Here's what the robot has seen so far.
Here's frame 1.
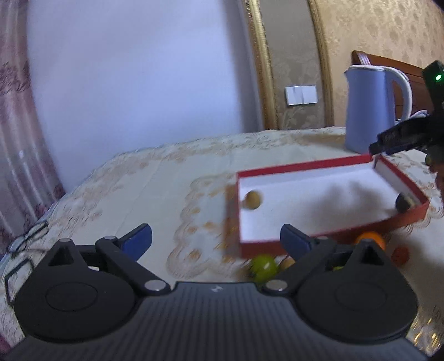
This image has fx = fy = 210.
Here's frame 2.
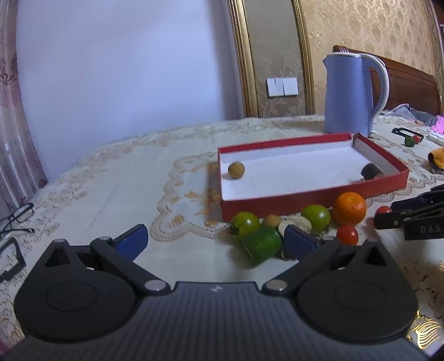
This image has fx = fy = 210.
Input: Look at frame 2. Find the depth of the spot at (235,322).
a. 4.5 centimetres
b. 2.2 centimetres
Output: a.
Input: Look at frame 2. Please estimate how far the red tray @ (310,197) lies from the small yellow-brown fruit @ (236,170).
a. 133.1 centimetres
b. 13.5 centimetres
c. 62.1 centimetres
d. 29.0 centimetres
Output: b.
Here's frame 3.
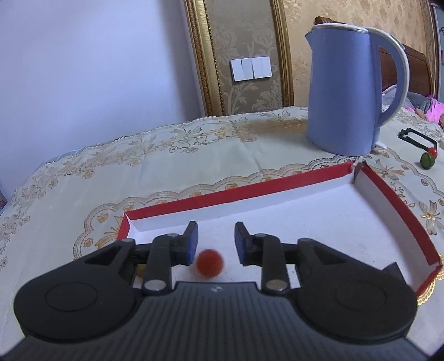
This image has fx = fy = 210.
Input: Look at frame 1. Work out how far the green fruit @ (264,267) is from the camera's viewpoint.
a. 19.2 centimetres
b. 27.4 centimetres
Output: a.
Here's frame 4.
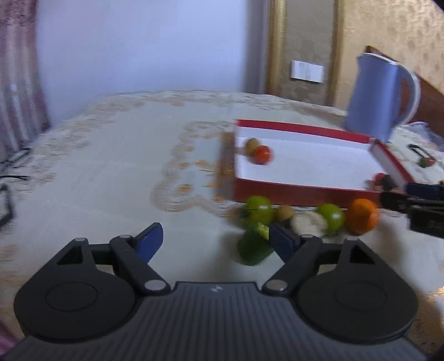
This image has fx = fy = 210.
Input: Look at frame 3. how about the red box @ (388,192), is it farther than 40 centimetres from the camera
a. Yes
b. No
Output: b.
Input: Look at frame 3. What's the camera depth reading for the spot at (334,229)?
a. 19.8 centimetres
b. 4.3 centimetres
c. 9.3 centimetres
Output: a.
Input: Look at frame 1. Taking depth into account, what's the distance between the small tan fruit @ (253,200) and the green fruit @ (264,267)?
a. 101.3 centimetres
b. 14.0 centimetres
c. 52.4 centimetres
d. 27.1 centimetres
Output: b.
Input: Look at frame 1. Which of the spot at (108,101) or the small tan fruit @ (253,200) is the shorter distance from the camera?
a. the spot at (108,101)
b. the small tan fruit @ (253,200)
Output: b.
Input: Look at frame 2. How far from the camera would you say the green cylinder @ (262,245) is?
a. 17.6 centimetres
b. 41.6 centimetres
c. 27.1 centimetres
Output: a.
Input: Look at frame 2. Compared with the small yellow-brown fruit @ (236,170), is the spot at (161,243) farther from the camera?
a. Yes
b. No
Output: b.
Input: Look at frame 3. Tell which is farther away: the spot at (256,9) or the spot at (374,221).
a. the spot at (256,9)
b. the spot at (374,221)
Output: a.
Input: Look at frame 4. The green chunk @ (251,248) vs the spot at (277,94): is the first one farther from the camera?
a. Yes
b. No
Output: b.
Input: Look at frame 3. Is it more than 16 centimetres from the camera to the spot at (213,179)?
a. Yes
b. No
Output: a.
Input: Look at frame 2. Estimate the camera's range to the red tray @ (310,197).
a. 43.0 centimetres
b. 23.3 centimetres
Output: b.
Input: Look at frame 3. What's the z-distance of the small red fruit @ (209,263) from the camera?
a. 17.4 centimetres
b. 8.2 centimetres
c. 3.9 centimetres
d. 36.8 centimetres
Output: a.
